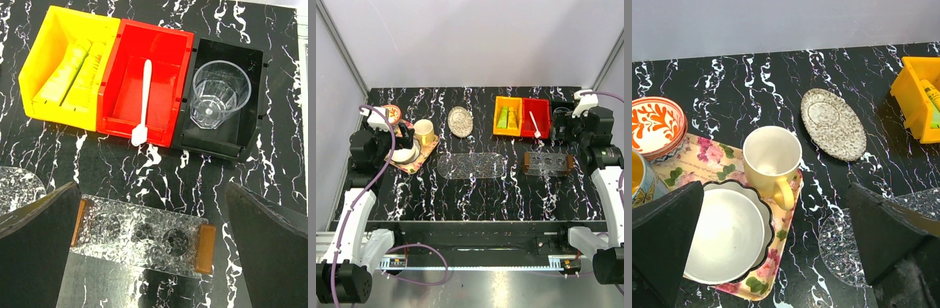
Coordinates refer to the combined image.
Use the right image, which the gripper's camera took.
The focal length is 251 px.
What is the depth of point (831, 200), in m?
0.423
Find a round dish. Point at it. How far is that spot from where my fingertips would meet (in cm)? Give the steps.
Where the fingertips would meet: at (773, 188), depth ≈ 14.9 cm
Round dish: at (833, 123), depth ≈ 50.1 cm
Ahead = object depth - fingertip depth = 50.1 - 14.9 = 35.2 cm
Right of the fingertips ≈ 11.6 cm
Down from the fingertips ≈ -8.5 cm
Total distance = √(ahead² + right² + down²) = √(35.2² + 11.6² + (-8.5)²) = 38.0 cm
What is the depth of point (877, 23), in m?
0.599
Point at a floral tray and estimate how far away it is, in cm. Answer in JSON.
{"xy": [708, 164], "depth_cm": 43.4}
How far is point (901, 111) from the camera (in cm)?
53.9
